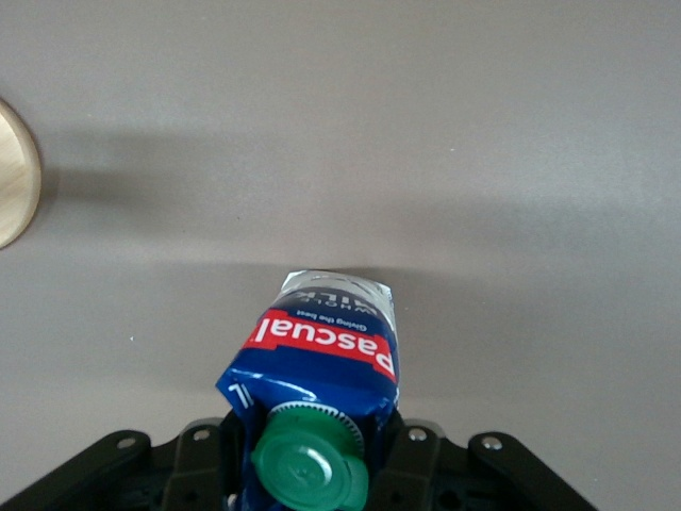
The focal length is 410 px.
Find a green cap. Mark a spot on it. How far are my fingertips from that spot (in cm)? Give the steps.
Where the fingertips would meet: at (317, 416), depth ≈ 16.4 cm
Green cap: at (305, 458), depth ≈ 11.9 cm
Forward = object depth - fingertip depth = 11.9 - 16.4 = -4.5 cm
Right of the fingertips ≈ -0.1 cm
Down from the fingertips ≈ -0.5 cm
Total distance = √(forward² + right² + down²) = √((-4.5)² + (-0.1)² + (-0.5)²) = 4.5 cm
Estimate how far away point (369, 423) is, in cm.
12.8
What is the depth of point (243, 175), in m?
0.29
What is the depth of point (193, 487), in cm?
8.7
